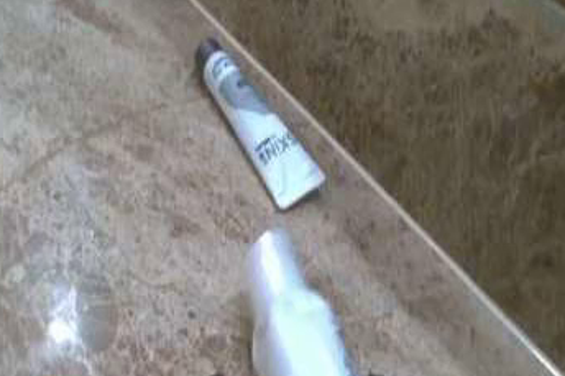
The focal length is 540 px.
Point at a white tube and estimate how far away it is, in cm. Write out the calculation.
Position in the image: (289, 174)
Endpoints: (202, 42), (304, 195)
Apparent size = √((304 - 202)² + (195 - 42)²) = 184 px
Real size ≈ 11.3 cm
Depth = focal length · real size / apparent size = 540 · 11.3 / 184 = 33.2 cm
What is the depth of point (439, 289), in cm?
30.7
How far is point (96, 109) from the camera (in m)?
0.331
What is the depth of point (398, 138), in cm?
32.8
